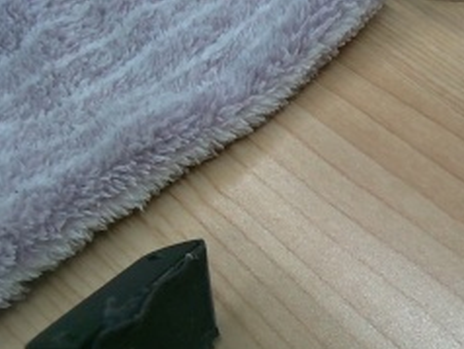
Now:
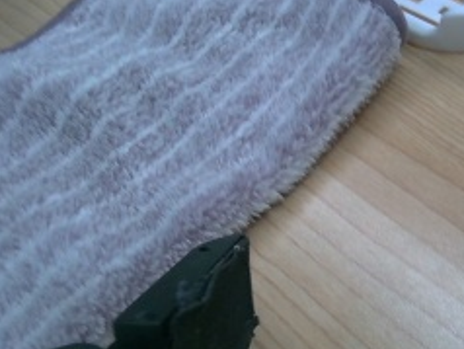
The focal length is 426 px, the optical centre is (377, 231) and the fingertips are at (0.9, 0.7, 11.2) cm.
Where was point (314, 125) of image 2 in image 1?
[293, 50]
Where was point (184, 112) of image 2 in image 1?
[140, 28]
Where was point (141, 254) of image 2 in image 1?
[72, 174]
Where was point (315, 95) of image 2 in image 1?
[296, 17]
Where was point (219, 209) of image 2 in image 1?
[174, 130]
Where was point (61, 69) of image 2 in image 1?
out of view
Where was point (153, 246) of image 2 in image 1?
[88, 166]
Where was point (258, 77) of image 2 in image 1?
[230, 0]
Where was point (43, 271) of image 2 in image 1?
out of view
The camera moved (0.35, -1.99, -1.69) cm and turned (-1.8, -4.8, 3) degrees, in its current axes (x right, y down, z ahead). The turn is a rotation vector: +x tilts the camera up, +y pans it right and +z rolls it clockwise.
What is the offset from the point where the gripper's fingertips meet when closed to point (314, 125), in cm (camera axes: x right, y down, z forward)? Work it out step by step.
In image 1: (293, 50)
Lens distortion: small
Without the rotation = (293, 50) rotated by (1.8, 4.8, -3) degrees = (319, 40)
Disparity in y = 40 - 125 = -85 px
Pixels from centre = 40 - 231 = -191 px
Depth = (focal length · move down - pixels from centre · move ahead) / disparity = (426 · (-1.99) - (-191) · (-1.69)) / (-85) = (-847.74 - 322.79) / (-85) = -1170.53 / (-85) = 13.8 cm
Right of the camera = (x - centre x) · depth / focal length = (314 - 377) · 13.8 / 426 = -2.0 cm
Down from the camera = (y - centre y) · depth / focal length = (125 - 231) · 13.8 / 426 = -3.4 cm
Offset = (right, down, depth) - fingertips = (-2.0, -3.4, 13.8) - (0.9, 0.7, 11.2) = (-2.9, -4.1, 2.6) cm
Would closing now pinch that exact spot? no
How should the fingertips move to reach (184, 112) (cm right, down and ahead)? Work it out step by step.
In image 1: (140, 28)
Lens distortion: small
Without the rotation = (140, 28) rotated by (1.8, 4.8, -3) degrees = (172, 32)
Disparity in y = 32 - 112 = -80 px
Pixels from centre = 32 - 231 = -199 px
Depth = (focal length · move down - pixels from centre · move ahead) / disparity = (426 · (-1.99) - (-199) · (-1.69)) / (-80) = (-847.74 - 336.31) / (-80) = -1184.05 / (-80) = 14.8 cm
Right of the camera = (x - centre x) · depth / focal length = (184 - 377) · 14.8 / 426 = -6.7 cm
Down from the camera = (y - centre y) · depth / focal length = (112 - 231) · 14.8 / 426 = -4.1 cm
Offset = (right, down, depth) - fingertips = (-6.7, -4.1, 14.8) - (0.9, 0.7, 11.2) = (-7.6, -4.8, 3.6) cm
Would closing now pinch that exact spot? no
